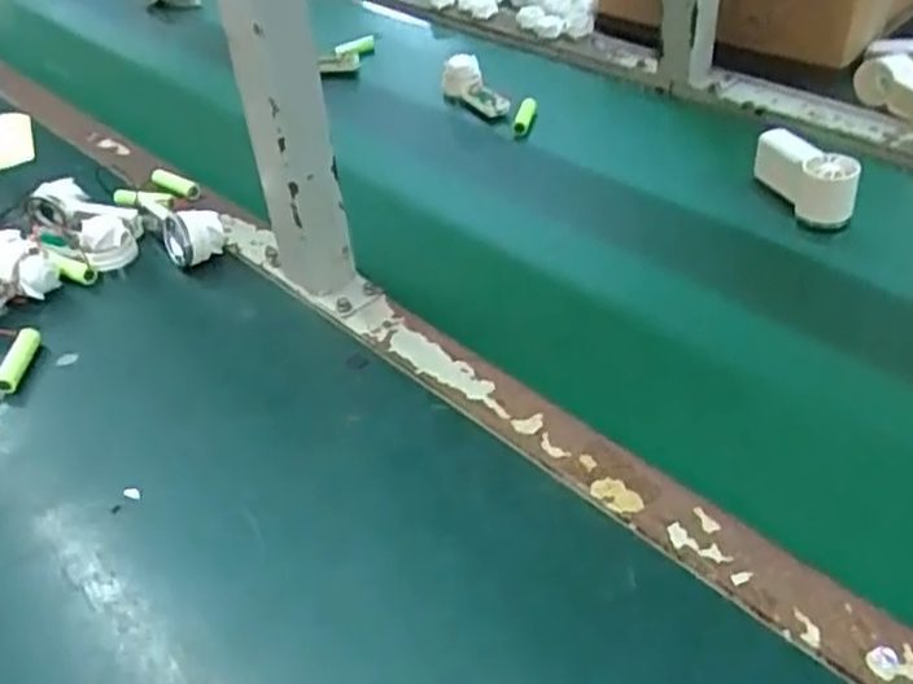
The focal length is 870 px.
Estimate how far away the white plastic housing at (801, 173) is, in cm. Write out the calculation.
Endpoints: (754, 157), (856, 201)
True size: about 8.2 cm
Apparent size = sqrt((856 - 754)^2 + (201 - 157)^2) = 111 px
Depth = focal length * true size / apparent size = 870 * 8.2 / 111 = 64.3 cm
